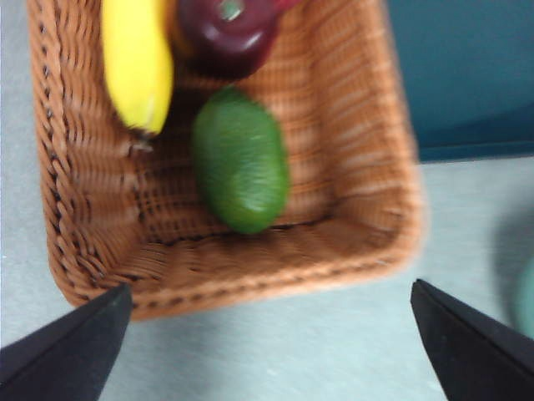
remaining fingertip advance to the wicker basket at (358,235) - 102 mm
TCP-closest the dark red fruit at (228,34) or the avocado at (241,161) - the avocado
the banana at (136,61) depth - 209 mm
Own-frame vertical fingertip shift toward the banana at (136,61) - up
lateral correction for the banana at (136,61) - left by 76 mm
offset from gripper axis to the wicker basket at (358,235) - right by 50 mm and down by 29 mm
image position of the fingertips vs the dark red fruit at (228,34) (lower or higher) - lower
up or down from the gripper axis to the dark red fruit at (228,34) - up
